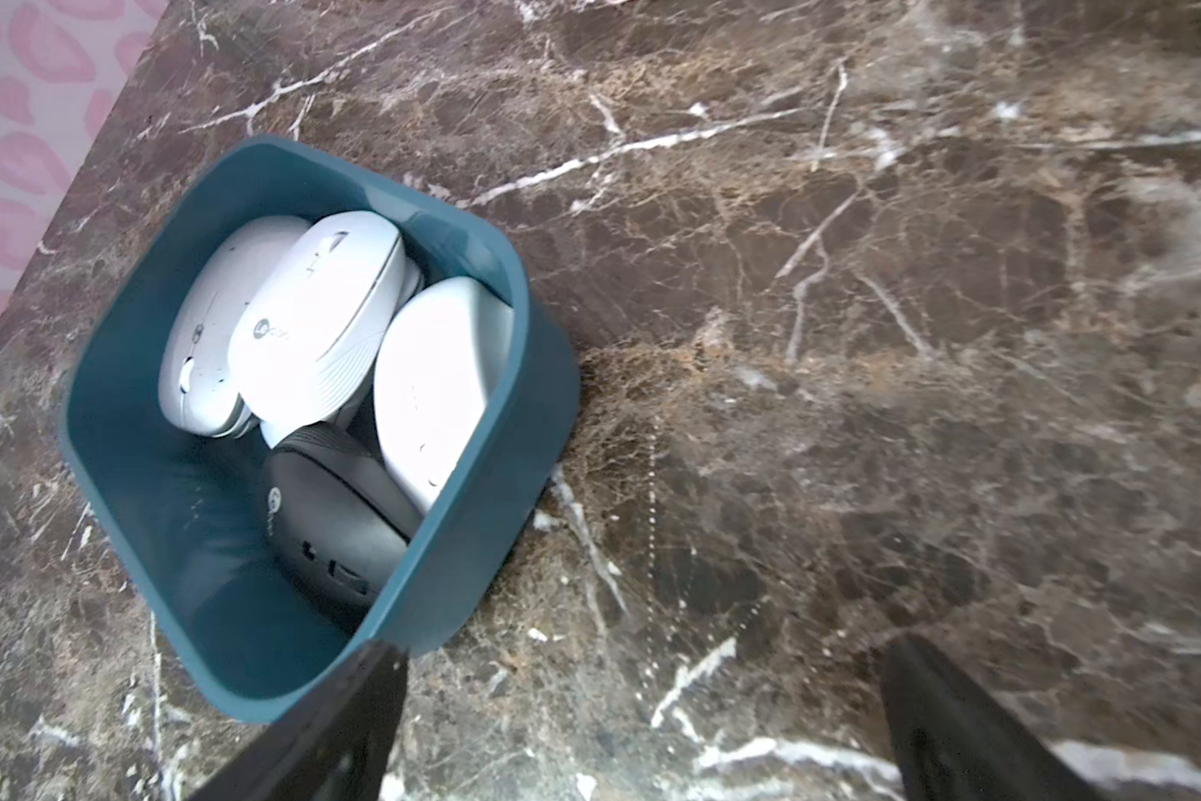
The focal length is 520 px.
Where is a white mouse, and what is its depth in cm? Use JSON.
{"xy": [204, 405], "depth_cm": 24.1}
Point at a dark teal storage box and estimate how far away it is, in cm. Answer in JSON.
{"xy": [122, 450], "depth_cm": 24.0}
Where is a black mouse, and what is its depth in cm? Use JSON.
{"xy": [343, 518], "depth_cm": 19.6}
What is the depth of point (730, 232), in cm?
22.3
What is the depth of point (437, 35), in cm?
35.6
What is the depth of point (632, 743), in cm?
17.3
